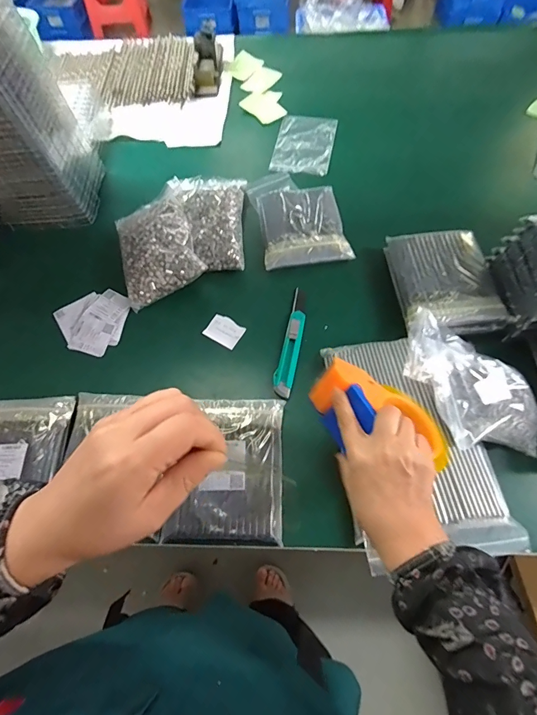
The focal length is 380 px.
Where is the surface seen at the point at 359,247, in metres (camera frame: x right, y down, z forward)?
(0.163, -0.196, 0.681)

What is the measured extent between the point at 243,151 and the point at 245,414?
0.633 m

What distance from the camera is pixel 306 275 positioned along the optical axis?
67.4 centimetres

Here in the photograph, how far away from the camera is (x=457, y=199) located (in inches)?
38.31

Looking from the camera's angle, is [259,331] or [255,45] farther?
[255,45]

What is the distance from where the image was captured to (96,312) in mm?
642

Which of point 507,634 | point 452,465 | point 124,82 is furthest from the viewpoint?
point 124,82

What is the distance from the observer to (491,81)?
105.7cm

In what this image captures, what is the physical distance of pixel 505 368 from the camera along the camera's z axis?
1.576 ft

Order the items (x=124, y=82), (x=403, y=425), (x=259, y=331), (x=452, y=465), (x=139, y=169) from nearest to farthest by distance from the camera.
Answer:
1. (x=403, y=425)
2. (x=452, y=465)
3. (x=259, y=331)
4. (x=139, y=169)
5. (x=124, y=82)

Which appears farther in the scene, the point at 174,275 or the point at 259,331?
the point at 259,331

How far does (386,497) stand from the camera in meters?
0.317

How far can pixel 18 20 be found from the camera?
0.573 meters

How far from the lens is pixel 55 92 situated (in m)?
0.671

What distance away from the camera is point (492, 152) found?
40.44 inches

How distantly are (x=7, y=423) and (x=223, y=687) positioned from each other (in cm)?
46.2

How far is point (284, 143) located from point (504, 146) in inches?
25.12

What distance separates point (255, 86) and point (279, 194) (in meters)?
0.398

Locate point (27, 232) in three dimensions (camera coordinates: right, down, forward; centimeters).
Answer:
(-48.2, -24.9, 76.3)

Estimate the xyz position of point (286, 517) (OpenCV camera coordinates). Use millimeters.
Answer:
(24, 221, 526)

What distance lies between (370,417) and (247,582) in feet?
3.153

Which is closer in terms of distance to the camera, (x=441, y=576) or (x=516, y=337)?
(x=441, y=576)

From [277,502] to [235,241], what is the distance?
432mm
